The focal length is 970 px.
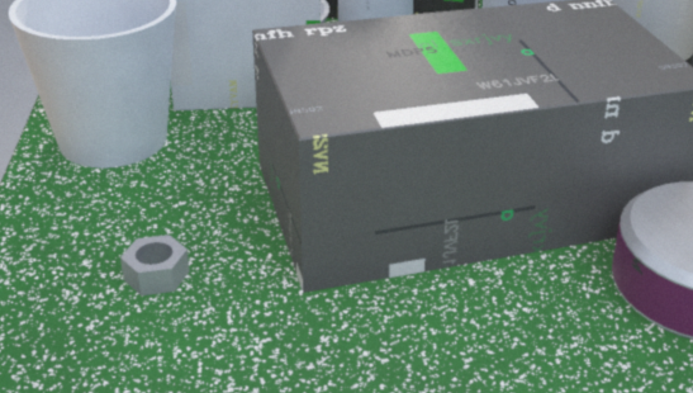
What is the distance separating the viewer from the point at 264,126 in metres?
0.499

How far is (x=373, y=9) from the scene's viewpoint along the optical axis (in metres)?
0.634

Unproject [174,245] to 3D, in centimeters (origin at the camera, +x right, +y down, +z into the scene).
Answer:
(-8.0, 2.2, 45.8)

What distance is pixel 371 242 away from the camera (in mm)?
444

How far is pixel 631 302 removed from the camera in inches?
17.07

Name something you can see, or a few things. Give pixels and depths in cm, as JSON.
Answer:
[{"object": "nut", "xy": [155, 265], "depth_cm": 44.6}, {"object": "box", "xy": [466, 133], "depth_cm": 42.3}]

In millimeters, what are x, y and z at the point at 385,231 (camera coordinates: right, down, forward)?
(18, 16, 442)

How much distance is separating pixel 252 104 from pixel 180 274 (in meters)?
0.167

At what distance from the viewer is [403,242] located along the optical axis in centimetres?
44.8

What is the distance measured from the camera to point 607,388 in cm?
39.9

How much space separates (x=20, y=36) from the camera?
0.497 metres

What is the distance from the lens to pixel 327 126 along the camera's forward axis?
0.412m

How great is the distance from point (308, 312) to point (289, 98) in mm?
96
